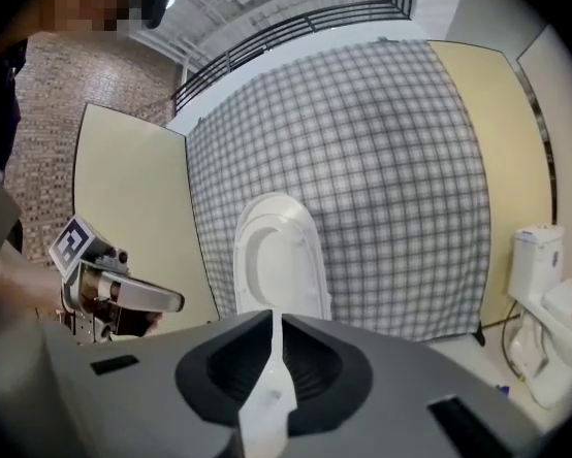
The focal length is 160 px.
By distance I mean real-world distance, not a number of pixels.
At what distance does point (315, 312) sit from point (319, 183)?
1.805ft

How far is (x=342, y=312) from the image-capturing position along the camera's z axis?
2.500 ft

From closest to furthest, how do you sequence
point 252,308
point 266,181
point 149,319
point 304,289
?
point 149,319
point 304,289
point 252,308
point 266,181

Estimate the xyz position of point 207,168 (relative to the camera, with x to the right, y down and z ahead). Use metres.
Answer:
(-0.581, -0.456, 1.038)

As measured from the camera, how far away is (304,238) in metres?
0.512

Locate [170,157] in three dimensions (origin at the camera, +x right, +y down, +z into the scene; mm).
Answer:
(-922, -595, 1017)

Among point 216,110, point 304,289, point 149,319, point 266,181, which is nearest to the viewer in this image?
point 149,319

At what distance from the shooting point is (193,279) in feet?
3.571

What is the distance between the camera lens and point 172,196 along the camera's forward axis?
3.350 feet

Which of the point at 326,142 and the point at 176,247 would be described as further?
the point at 176,247

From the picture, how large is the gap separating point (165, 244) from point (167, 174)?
1.788ft

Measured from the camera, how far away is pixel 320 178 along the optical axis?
27.84 inches

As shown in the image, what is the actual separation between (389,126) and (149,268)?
153.8 centimetres

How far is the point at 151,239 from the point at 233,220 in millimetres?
588

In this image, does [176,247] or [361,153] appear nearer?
[361,153]

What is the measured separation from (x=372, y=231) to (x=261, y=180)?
61.0 cm

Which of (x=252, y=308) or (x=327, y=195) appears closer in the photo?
(x=252, y=308)

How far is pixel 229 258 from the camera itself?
1.031 meters

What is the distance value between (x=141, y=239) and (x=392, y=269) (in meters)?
1.427

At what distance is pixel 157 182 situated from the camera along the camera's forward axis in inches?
35.65

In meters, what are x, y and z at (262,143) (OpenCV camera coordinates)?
(-0.123, -0.468, 0.791)

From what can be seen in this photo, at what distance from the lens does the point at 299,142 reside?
2.337 ft

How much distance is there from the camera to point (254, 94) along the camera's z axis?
0.766 meters
